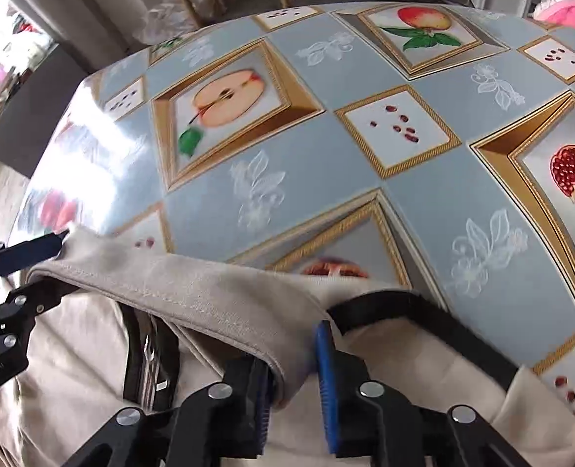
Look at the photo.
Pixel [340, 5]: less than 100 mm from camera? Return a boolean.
False
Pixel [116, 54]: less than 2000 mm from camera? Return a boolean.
True
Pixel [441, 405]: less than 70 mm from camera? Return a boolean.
False
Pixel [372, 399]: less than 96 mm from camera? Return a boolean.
True
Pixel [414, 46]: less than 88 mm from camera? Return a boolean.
False
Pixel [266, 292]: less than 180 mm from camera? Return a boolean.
True
